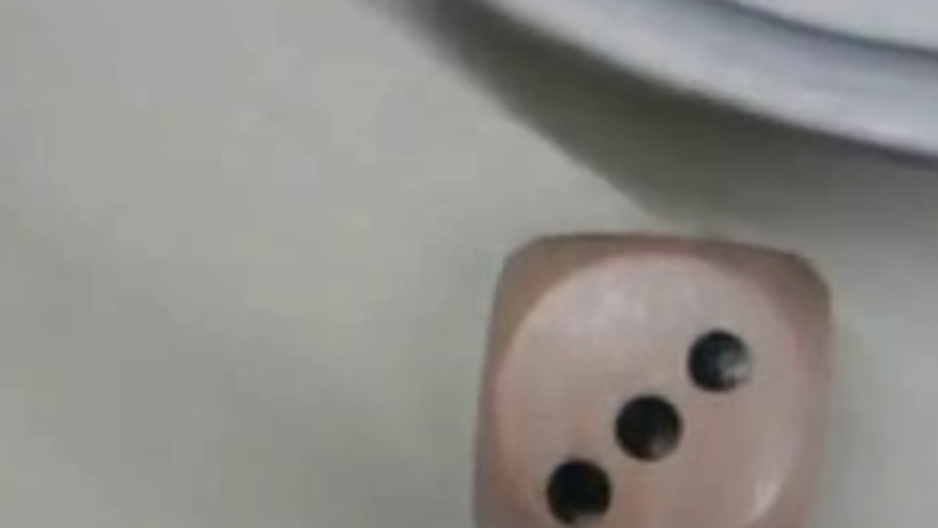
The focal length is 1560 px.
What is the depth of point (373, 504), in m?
0.169
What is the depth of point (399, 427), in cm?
16.9
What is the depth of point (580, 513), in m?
0.138
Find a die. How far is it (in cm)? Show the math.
Location: (653, 380)
Opposite edges: (483, 394), (821, 427)
Size in the image = √((821 − 483)² + (427 − 394)²) = 340 px
Physical size ≈ 2.9 cm
Depth = focal length × physical size / size in the image = 1560 × 2.9 / 340 = 13.3 cm
